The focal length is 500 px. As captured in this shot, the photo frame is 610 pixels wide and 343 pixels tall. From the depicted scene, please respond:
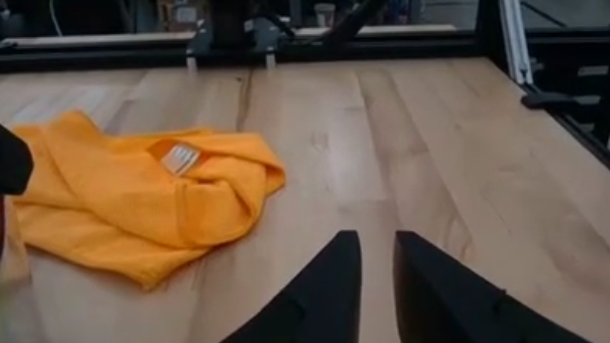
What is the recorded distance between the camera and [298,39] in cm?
71.0

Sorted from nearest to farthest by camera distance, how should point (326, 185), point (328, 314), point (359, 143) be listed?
1. point (328, 314)
2. point (326, 185)
3. point (359, 143)

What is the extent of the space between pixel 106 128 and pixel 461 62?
1.483ft

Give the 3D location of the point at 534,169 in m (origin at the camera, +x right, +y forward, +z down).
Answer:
(0.200, 0.425, -0.001)

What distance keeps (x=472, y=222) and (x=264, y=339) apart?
0.330m

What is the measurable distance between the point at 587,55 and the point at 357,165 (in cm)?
44.2

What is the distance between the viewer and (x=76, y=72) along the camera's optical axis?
0.687 m

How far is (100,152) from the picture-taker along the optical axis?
0.428 metres

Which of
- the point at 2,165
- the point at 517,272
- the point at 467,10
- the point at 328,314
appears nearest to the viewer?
the point at 328,314

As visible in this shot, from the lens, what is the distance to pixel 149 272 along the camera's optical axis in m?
0.323

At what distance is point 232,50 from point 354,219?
0.395 metres

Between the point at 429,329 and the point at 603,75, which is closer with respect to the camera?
the point at 429,329

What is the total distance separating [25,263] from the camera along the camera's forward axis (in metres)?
0.346

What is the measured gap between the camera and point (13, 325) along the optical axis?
298 mm

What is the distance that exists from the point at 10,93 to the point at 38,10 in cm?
177.1

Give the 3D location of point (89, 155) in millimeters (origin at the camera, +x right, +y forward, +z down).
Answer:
(-177, 425, -13)

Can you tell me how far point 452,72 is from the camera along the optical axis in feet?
2.106

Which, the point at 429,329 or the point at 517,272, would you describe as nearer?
the point at 429,329

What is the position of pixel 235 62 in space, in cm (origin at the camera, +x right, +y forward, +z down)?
(-9.4, 69.0, -14.7)

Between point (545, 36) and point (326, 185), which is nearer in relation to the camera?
point (326, 185)

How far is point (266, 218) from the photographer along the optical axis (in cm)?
38.1

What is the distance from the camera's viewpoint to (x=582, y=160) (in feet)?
1.424

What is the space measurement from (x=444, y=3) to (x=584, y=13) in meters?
0.918
